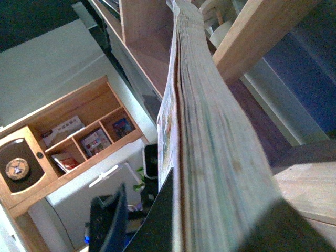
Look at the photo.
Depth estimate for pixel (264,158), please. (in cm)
Approx. 8.0 centimeters

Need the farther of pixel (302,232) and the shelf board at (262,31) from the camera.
The shelf board at (262,31)

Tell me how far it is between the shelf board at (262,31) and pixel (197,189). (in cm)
Approx. 36.3 centimeters

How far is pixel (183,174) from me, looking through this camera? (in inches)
Approx. 2.8 inches

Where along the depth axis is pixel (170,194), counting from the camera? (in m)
Approx. 0.076 meters

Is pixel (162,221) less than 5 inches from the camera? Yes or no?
Yes

